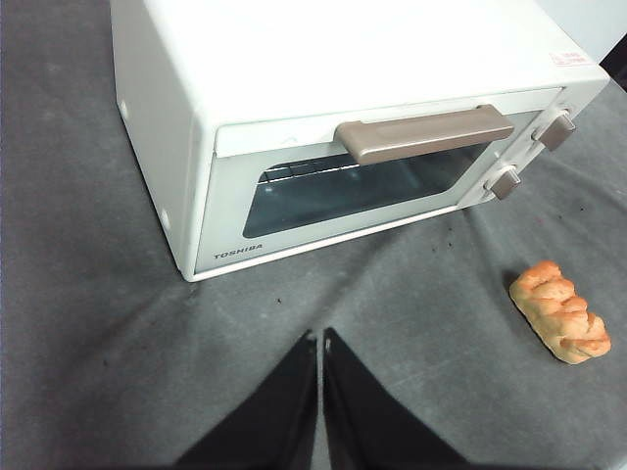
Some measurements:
How wide must the gripper open to fit around the bread? Use mm. Answer in JSON.
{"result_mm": 56}
camera to the bread distance pls
Use mm. Answer in JSON.
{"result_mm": 430}
